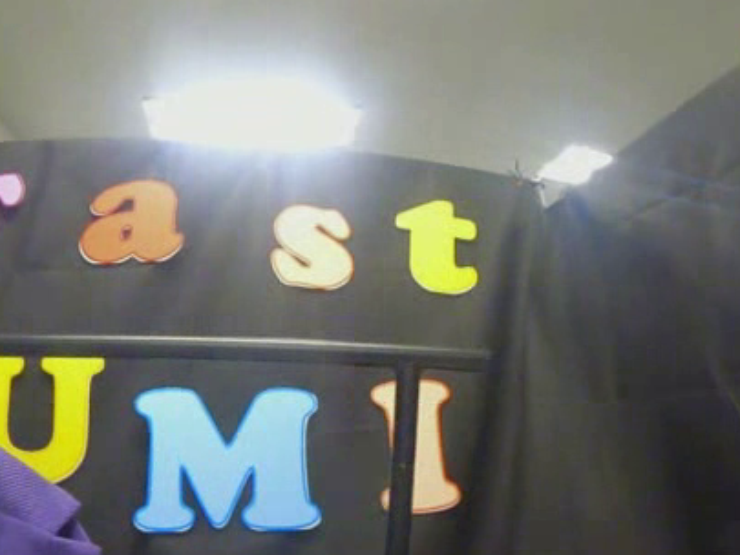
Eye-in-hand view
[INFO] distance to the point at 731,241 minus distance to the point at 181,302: -0.49 meters
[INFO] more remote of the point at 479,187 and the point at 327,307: the point at 479,187
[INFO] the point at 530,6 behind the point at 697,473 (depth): 1.95 meters
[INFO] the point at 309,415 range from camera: 1.24 meters
